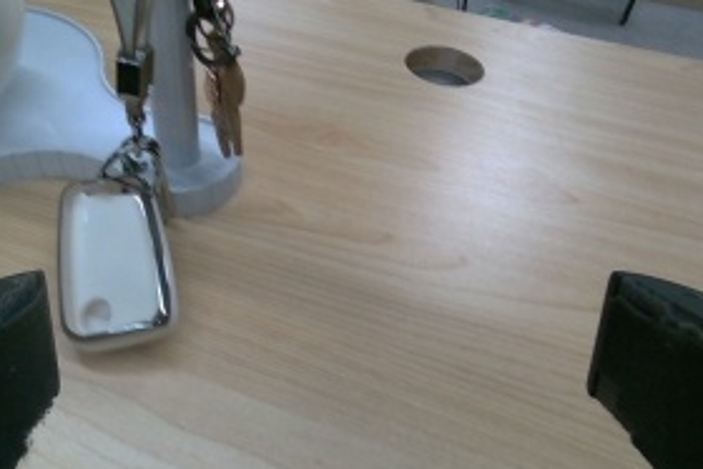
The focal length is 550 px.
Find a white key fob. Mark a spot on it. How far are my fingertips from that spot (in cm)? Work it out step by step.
Where the fingertips would meet: at (320, 289), depth ≈ 11.2 cm
White key fob: at (116, 277), depth ≈ 19.5 cm
Forward = object depth − fingertip depth = 19.5 − 11.2 = 8.3 cm
Right of the fingertips ≈ -6.6 cm
Down from the fingertips ≈ 0.0 cm
Distance = √(forward² + right² + down²) = √(8.3² + (-6.6)² + 0.0²) = 10.6 cm
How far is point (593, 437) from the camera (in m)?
0.184
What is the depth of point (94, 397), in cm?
18.6
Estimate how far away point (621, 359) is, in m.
0.080
